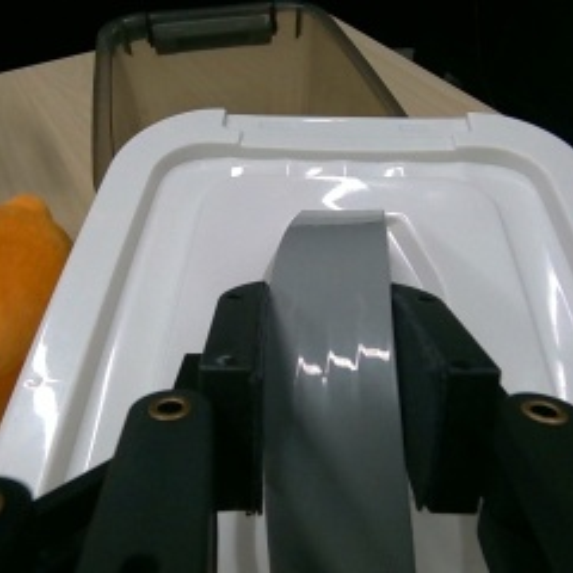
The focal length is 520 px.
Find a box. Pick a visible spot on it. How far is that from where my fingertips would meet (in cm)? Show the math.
Where the fingertips would meet: pixel (315, 326), depth: about 11.2 cm
Box: pixel (244, 58), depth: about 41.1 cm
Ahead = object depth - fingertip depth = 41.1 - 11.2 = 29.9 cm
Right of the fingertips: about -3.2 cm
Down from the fingertips: about -19.1 cm
Distance = sqrt(ahead^2 + right^2 + down^2) = sqrt(29.9^2 + (-3.2)^2 + (-19.1)^2) = 35.6 cm
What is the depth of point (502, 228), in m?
0.163
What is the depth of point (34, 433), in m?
0.101
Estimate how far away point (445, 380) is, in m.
0.071
